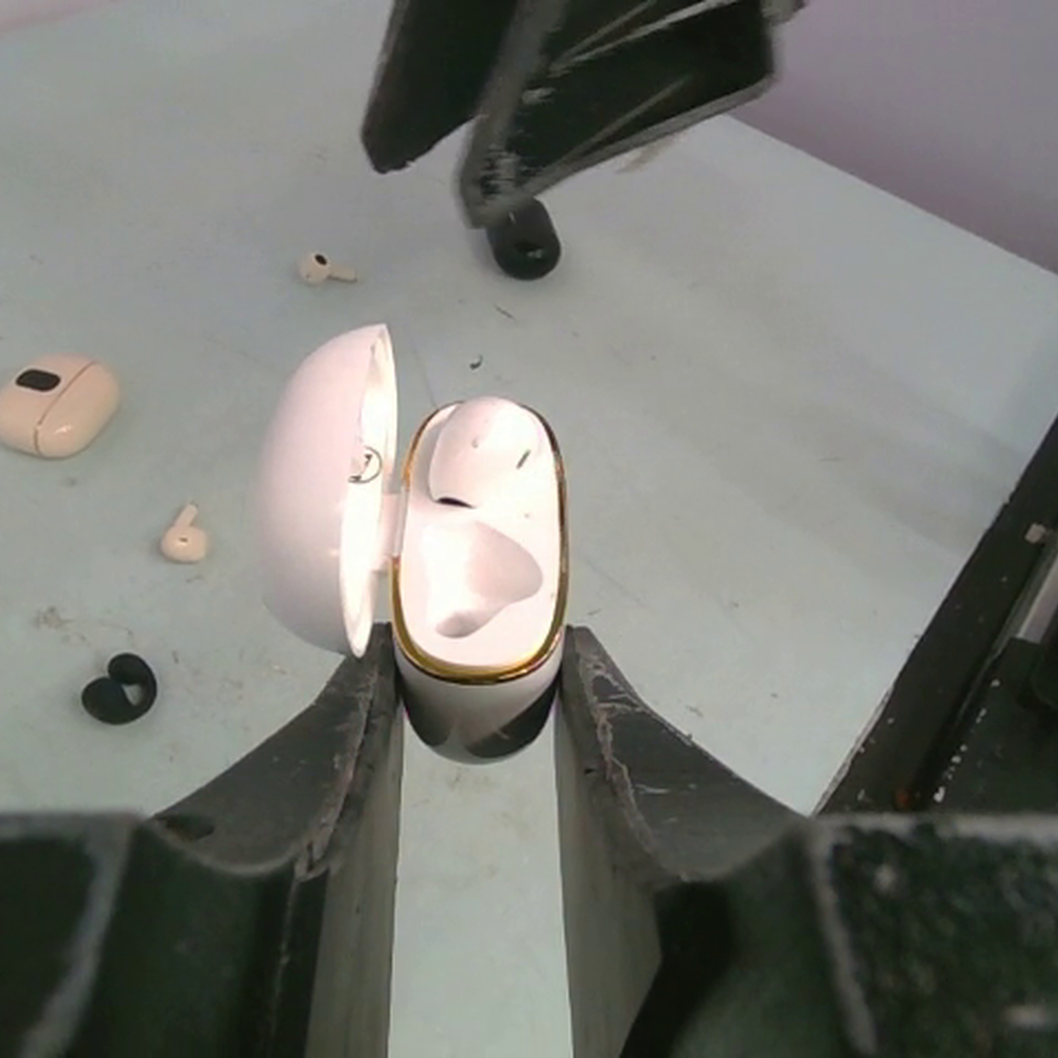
Input: On which side should I place a label so it stays clear of the beige earbud at (184,545), left or right? Return JSON.
Output: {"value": "right"}
Input: Turning the picture 90 degrees anticlockwise into portrait, which half would hold the charging case at (364,541), the bottom or top? Return JSON.
Output: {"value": "bottom"}
